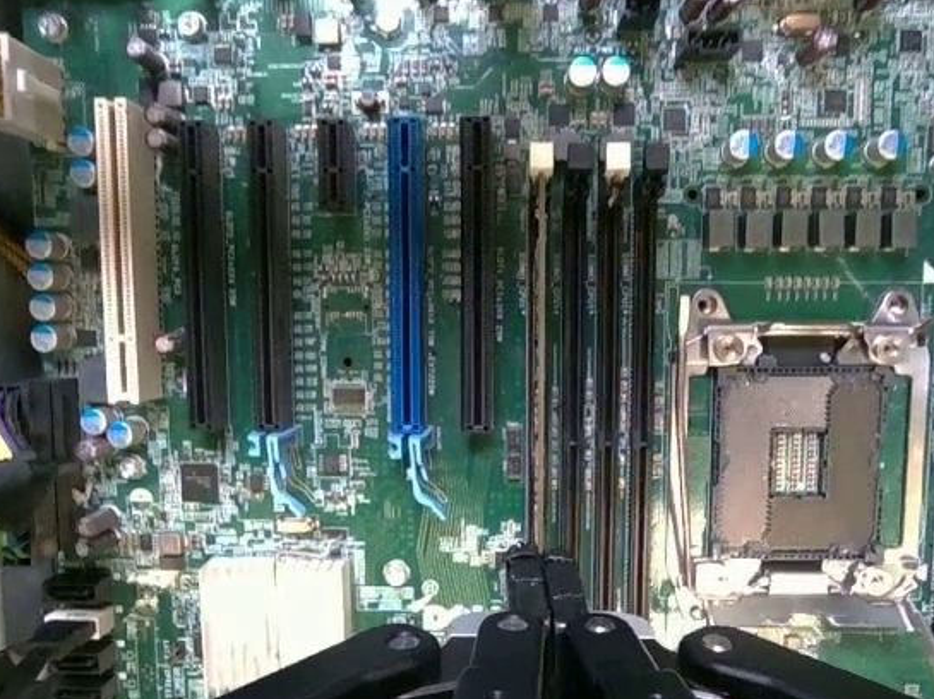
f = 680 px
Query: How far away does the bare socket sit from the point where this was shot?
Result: 20.1 cm
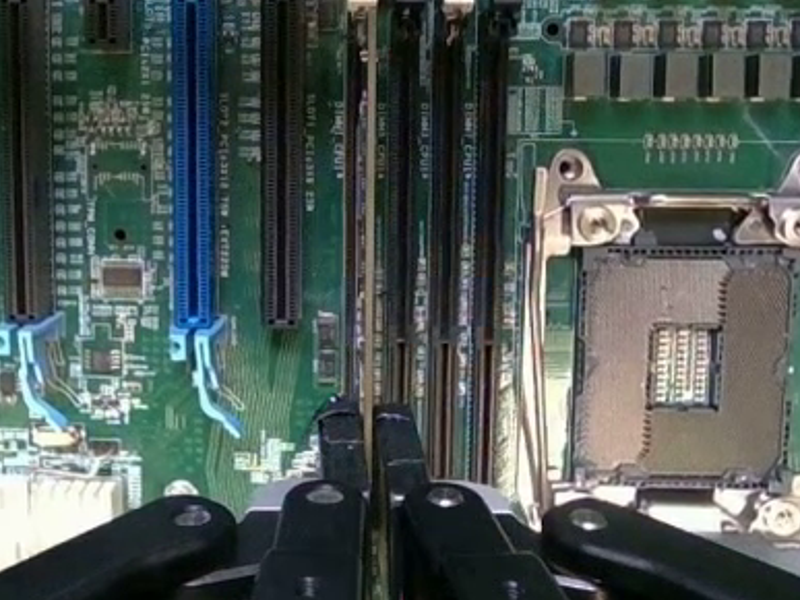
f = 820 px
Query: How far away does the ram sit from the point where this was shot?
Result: 19.0 cm
